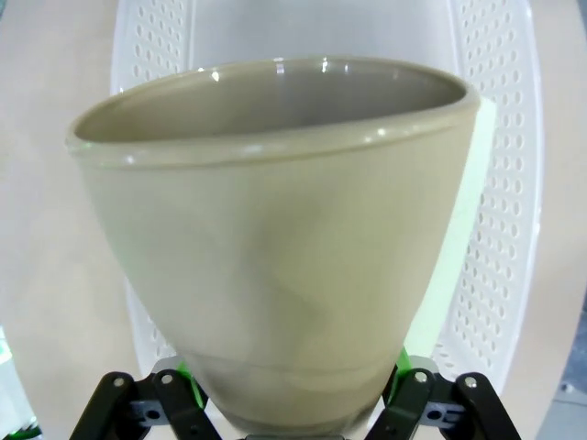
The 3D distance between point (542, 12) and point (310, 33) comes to 21 centimeters.
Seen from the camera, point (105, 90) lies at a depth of 21 centimeters.
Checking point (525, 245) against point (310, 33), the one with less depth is point (525, 245).
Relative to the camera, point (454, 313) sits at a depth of 22 centimeters.
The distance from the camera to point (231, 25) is 20 centimeters.
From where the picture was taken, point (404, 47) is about 19 centimeters away.
